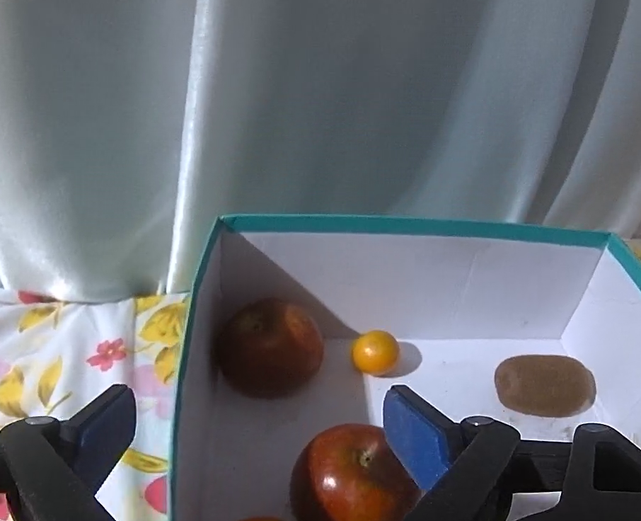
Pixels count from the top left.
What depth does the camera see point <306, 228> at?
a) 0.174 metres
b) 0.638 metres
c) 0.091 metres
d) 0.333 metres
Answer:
d) 0.333 metres
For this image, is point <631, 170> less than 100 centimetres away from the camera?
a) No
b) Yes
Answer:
b) Yes
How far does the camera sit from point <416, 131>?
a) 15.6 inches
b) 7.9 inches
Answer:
a) 15.6 inches
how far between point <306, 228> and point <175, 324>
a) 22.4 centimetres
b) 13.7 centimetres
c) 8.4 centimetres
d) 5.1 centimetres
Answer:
b) 13.7 centimetres
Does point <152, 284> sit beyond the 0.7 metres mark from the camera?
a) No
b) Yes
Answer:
a) No
